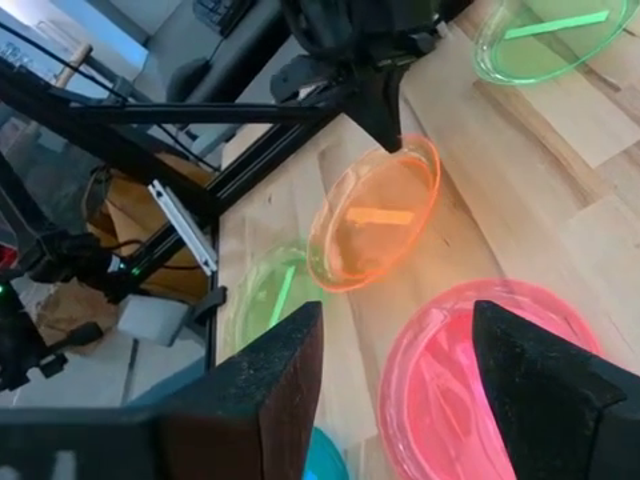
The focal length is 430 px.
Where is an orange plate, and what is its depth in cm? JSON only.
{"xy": [370, 222], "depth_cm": 44.1}
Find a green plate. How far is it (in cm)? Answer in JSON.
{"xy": [542, 35], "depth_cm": 41.5}
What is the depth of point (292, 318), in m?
0.092
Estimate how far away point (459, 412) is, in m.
0.291
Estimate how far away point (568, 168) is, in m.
0.329
